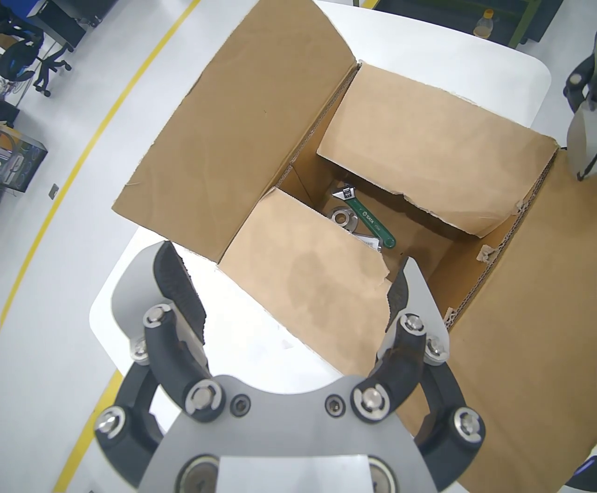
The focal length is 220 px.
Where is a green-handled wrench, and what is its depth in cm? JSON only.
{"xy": [347, 192], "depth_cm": 39.3}
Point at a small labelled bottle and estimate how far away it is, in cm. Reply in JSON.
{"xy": [483, 28], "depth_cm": 74.3}
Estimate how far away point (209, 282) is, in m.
0.449
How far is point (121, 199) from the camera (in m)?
0.215
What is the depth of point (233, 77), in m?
0.226
